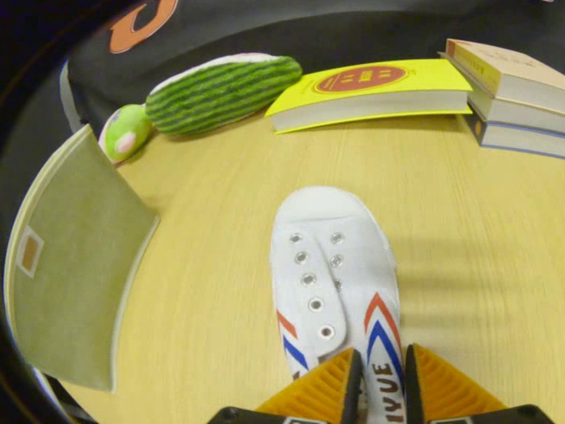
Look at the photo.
Q: Tell me by how much point <247, 192> is farther from the camera than point <439, 202>.
A: ~3.4 inches.
Q: Out of point <422, 159> and point <378, 357>, which is closer in?
A: Point <378, 357>.
Q: Is point <527, 395> located more distant from the camera compared to point <174, 153>?
A: No.
